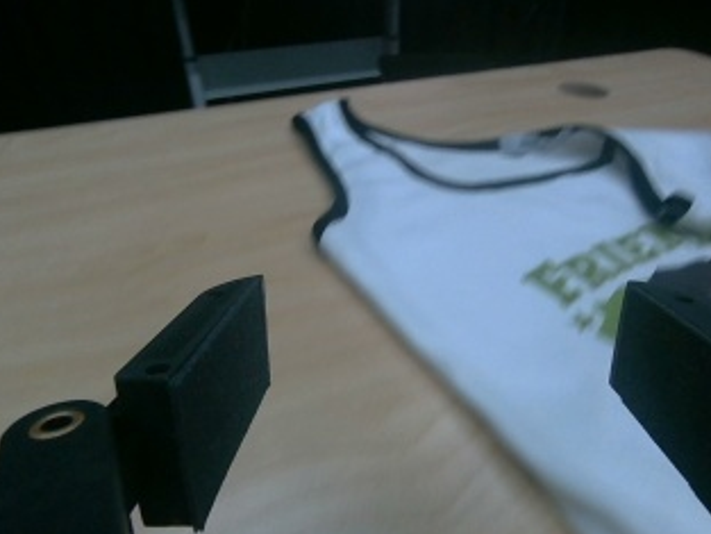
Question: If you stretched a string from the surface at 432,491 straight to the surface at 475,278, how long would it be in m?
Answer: 0.110 meters

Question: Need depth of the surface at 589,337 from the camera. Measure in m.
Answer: 0.203 meters

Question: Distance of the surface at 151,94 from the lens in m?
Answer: 1.710 meters

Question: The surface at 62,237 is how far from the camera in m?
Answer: 0.276 meters

